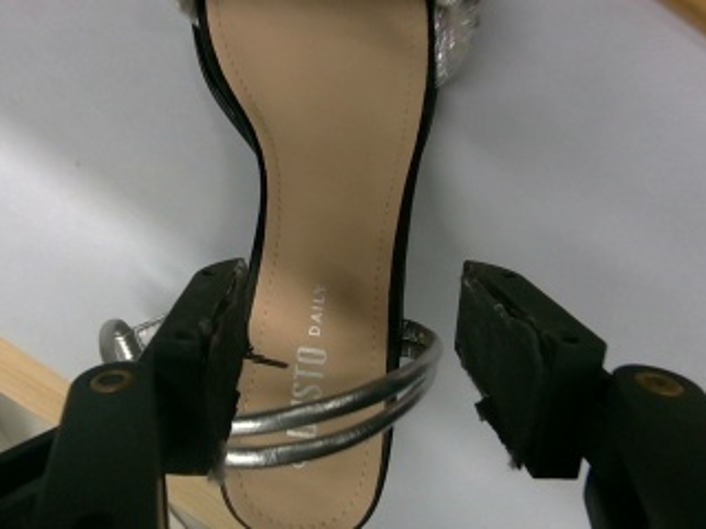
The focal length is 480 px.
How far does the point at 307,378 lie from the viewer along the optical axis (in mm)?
143

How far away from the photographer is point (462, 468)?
20.1 cm

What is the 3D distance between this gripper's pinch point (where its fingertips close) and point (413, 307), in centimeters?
8.3

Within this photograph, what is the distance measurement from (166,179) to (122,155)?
1.9 cm

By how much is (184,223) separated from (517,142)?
0.13 meters

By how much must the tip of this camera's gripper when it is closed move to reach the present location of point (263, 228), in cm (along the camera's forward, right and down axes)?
(3.9, -2.7, -1.8)

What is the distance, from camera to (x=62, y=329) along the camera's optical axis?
184mm

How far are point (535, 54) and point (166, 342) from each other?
0.17 metres

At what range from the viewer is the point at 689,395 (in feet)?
0.23

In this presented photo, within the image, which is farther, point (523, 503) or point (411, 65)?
point (523, 503)

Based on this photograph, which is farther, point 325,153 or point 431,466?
point 431,466

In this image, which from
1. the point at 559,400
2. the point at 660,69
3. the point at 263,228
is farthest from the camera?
the point at 660,69

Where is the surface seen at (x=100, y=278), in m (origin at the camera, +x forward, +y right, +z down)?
(0.183, -0.101, 0.006)

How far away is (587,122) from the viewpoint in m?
0.19

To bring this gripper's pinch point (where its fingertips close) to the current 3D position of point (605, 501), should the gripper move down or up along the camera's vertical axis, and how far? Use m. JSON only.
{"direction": "down", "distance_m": 0.025}

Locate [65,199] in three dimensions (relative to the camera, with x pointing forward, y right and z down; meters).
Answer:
(0.178, -0.113, -0.026)

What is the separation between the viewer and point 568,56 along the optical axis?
18.3 cm

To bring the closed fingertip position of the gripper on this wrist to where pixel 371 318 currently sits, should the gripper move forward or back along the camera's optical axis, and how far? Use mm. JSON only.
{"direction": "forward", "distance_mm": 35}

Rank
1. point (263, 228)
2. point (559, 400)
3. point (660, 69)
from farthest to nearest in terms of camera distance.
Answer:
1. point (660, 69)
2. point (263, 228)
3. point (559, 400)

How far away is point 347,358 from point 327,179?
0.190ft

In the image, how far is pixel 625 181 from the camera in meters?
0.19

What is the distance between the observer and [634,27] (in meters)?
0.18

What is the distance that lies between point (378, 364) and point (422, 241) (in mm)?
60

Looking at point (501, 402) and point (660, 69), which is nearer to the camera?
point (501, 402)

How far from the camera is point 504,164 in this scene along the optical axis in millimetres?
186

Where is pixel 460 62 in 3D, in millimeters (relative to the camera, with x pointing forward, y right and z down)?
(165, 36, -68)
